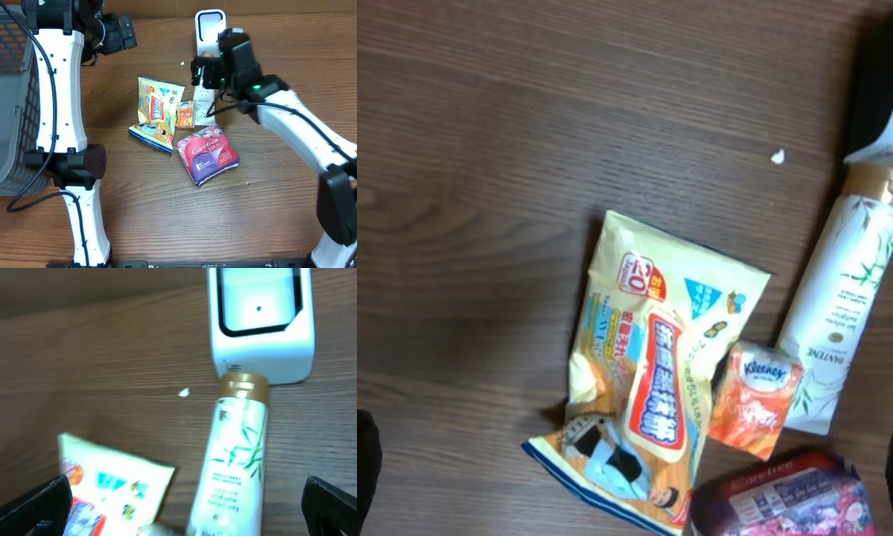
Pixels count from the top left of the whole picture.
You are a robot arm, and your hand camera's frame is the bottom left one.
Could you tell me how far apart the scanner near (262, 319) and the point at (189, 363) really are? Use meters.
0.114m.
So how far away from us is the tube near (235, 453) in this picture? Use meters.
0.208m.
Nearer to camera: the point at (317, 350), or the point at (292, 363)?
The point at (292, 363).
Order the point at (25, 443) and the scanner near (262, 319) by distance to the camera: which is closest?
The scanner near (262, 319).
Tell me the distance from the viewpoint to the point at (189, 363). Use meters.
0.308m.
